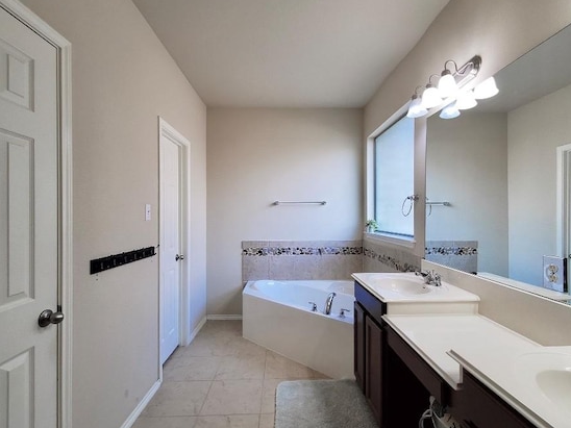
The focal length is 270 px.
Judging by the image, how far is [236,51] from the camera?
2271mm

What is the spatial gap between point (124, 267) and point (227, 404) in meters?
1.19

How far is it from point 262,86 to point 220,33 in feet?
2.78

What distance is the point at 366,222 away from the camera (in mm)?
3286

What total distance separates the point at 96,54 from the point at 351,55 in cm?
182

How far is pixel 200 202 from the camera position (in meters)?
3.24

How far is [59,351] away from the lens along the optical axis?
1173mm

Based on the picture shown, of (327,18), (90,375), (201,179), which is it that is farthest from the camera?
(201,179)

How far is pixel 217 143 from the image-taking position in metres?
3.44

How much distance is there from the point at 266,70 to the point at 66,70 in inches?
66.0

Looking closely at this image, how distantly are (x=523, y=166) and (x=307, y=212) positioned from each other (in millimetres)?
2374

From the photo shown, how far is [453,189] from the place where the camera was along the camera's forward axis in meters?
1.64

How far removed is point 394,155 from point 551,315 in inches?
80.1

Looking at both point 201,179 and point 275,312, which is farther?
point 201,179

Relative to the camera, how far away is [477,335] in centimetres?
106

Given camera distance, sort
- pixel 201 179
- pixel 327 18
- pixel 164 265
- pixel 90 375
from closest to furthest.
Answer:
pixel 90 375, pixel 327 18, pixel 164 265, pixel 201 179

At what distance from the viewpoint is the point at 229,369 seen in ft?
7.56

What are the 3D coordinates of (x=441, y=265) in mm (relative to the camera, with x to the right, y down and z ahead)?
(1059, 346, 1728)

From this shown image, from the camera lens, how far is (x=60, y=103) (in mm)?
1207

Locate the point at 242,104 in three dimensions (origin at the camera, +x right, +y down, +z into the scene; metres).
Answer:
(-0.51, -1.34, 3.34)

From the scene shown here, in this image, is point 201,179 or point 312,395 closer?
point 312,395

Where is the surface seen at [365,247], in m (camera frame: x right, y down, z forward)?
(1.02, 0.42, 3.29)

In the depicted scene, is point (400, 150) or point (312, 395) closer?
point (312, 395)
